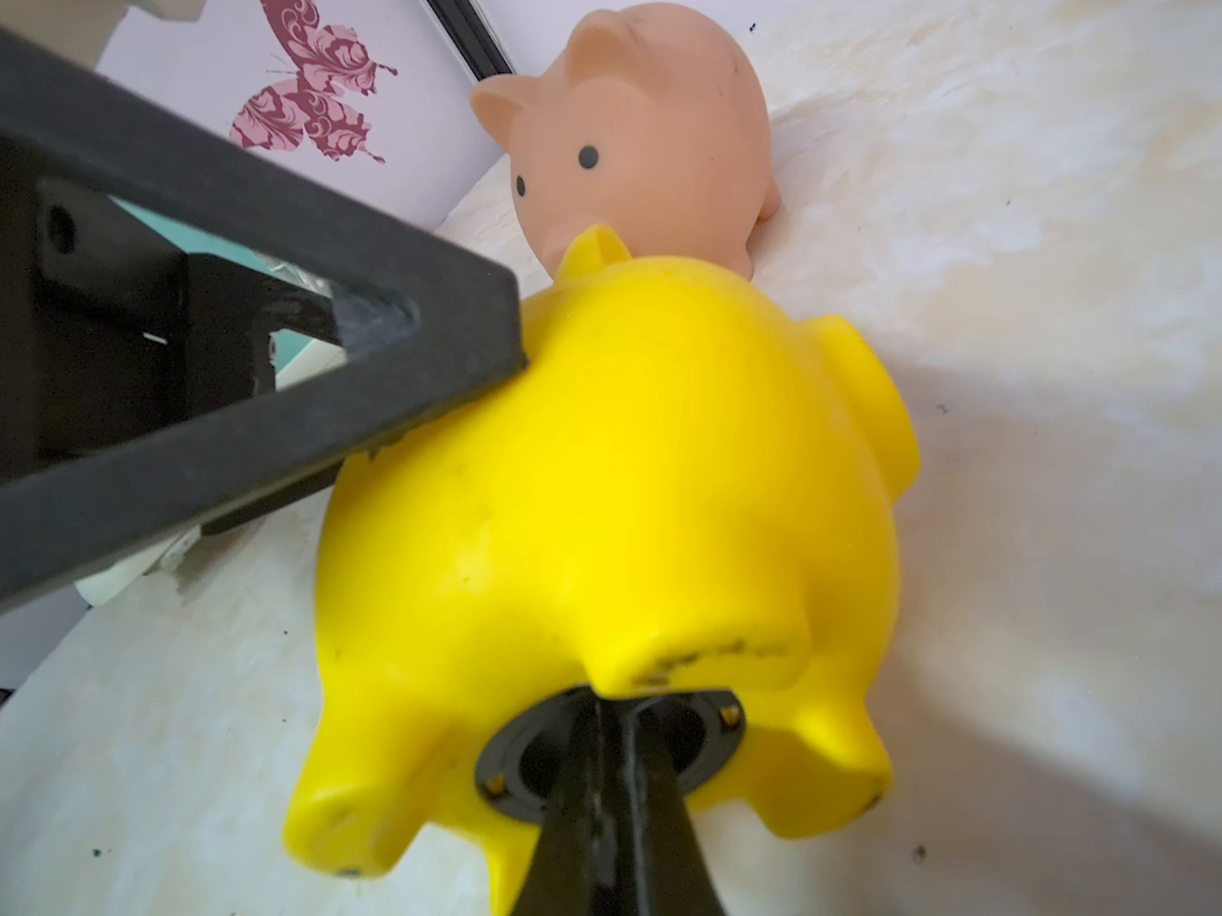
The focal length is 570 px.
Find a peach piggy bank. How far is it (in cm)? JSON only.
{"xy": [634, 138], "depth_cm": 19.4}
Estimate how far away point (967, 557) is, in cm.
13.3
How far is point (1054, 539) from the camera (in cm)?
12.6
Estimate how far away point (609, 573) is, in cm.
6.6
